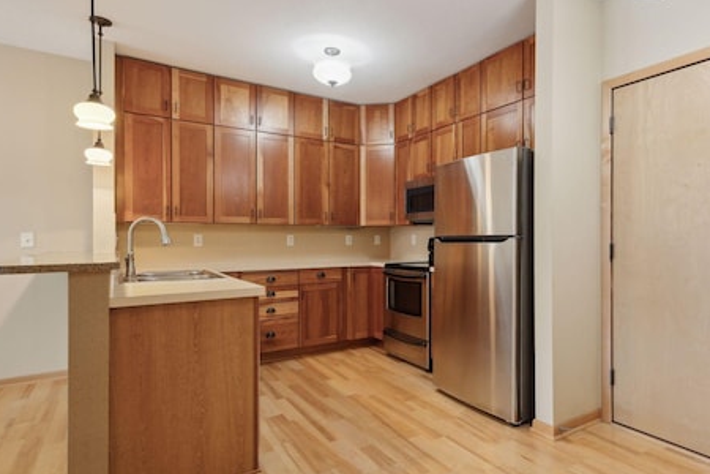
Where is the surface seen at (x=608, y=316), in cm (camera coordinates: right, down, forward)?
(156, 49, 232)

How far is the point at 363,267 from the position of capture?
4.30 m

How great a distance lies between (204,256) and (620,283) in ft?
11.8

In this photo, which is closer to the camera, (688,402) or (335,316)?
(688,402)

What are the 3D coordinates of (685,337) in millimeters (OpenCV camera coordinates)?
(1767, 536, 1960)

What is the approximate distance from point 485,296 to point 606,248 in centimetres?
80

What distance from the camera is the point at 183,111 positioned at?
3.80m

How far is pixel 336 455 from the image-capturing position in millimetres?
2180

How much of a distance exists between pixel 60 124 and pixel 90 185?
0.52 m

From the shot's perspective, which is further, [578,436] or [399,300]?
[399,300]

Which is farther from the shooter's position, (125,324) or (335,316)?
(335,316)

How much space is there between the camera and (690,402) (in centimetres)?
193

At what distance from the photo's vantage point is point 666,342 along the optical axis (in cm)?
204

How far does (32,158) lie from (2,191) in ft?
1.03

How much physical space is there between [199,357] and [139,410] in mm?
285

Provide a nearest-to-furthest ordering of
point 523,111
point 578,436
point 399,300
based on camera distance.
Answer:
1. point 578,436
2. point 523,111
3. point 399,300

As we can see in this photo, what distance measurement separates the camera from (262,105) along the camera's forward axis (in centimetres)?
410

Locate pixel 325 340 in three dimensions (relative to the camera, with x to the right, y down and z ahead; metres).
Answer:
(-0.26, 1.02, 4.12)

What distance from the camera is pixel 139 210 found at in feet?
12.0

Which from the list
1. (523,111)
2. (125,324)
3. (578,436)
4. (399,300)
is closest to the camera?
(125,324)

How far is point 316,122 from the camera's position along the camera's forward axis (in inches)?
171

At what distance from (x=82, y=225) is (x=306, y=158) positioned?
1959 millimetres

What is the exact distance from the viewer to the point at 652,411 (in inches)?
82.7
